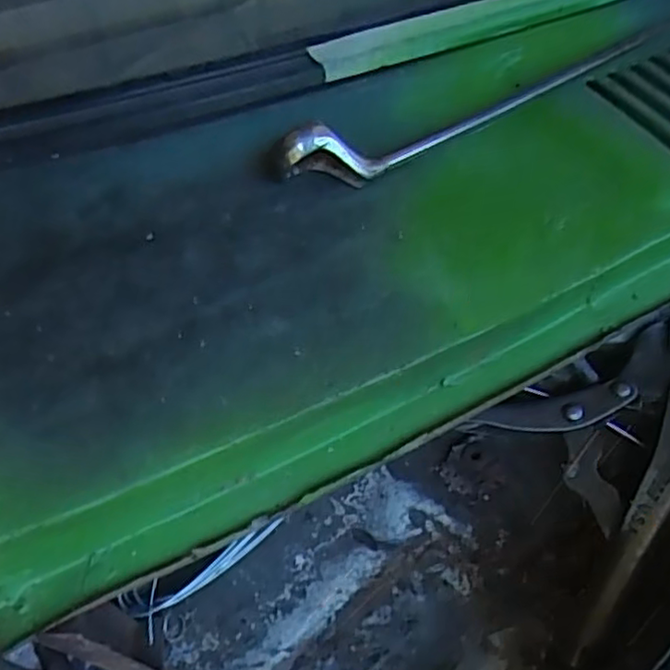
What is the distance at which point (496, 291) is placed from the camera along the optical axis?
260 millimetres

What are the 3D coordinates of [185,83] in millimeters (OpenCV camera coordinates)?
(-64, -108, 285)

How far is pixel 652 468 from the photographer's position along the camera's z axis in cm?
31.2

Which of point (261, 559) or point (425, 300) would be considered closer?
point (425, 300)

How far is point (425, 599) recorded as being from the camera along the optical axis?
333mm

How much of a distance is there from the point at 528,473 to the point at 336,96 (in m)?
0.223

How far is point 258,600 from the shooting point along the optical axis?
1.111ft

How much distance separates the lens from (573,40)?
342 millimetres

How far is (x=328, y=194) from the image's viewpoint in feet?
0.949

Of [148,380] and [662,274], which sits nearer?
[148,380]

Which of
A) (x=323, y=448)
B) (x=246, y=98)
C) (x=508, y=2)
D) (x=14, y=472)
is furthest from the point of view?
(x=508, y=2)

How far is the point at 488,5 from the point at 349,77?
80mm

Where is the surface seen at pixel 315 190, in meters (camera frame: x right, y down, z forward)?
(-0.009, -0.063, 0.290)

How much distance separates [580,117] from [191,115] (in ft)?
0.601

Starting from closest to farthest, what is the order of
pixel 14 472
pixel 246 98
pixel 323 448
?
pixel 14 472 → pixel 323 448 → pixel 246 98

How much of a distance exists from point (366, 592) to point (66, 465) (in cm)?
18.2

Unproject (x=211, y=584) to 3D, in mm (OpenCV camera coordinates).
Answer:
(-63, 128, 340)

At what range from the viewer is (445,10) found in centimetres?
31.1

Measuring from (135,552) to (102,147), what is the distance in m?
0.166

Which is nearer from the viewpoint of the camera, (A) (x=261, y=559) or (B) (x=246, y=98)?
(B) (x=246, y=98)

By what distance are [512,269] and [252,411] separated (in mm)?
119

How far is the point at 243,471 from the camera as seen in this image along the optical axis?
24.0 centimetres

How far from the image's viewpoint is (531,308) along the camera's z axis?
26.2cm
